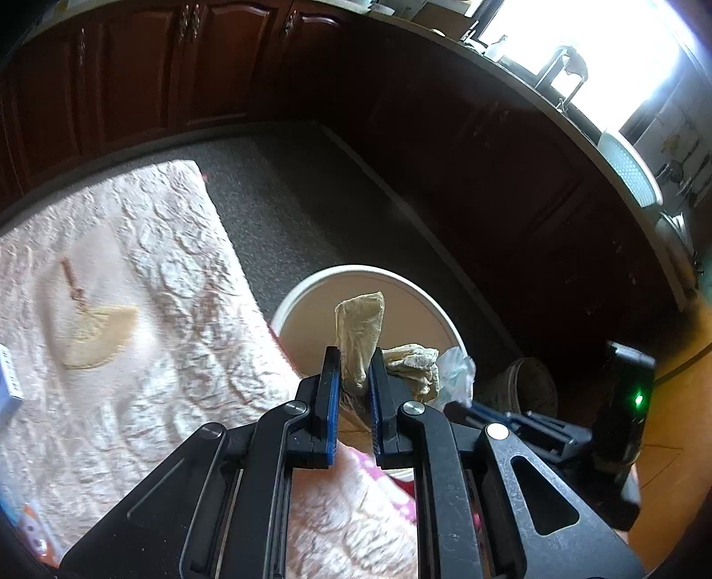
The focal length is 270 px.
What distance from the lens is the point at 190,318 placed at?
15.4cm

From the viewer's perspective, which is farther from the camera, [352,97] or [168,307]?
[352,97]

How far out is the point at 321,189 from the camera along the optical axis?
112.6 cm

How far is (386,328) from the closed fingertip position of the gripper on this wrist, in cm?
30.6

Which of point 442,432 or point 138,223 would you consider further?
point 138,223

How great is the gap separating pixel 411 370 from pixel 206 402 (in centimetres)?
11.4

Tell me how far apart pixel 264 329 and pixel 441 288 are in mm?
979

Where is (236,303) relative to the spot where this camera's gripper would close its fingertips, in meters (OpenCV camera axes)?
(-0.074, -0.028, 0.037)

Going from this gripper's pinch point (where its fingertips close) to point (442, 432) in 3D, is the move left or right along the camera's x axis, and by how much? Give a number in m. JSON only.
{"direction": "right", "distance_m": 0.025}

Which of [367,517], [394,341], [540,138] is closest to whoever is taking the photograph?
[367,517]

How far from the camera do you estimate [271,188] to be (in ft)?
3.347

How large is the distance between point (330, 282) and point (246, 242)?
2.045 ft

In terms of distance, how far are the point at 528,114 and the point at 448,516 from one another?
101.1 centimetres

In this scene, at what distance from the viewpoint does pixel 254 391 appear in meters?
0.142

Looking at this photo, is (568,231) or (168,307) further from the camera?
(568,231)

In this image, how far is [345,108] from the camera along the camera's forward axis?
116.8 centimetres

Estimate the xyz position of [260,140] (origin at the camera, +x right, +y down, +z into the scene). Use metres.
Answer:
(-0.462, -0.770, 1.186)

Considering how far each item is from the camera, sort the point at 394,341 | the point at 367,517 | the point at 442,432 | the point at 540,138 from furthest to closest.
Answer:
1. the point at 540,138
2. the point at 394,341
3. the point at 367,517
4. the point at 442,432

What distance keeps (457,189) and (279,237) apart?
2.272ft

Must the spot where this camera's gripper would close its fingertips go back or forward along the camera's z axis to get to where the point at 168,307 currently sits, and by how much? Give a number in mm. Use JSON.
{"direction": "forward", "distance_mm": 22}

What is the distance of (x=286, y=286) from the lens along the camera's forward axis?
0.814 metres

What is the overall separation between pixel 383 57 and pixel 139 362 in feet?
4.382

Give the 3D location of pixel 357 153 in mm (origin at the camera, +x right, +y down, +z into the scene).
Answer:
(31, -701, 1263)

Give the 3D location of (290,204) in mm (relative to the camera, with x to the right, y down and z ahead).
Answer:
(-236, -342, 1008)

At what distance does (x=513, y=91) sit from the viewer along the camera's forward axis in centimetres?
60.4

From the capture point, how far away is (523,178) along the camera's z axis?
73.8cm

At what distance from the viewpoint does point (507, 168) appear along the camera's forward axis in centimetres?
76.8
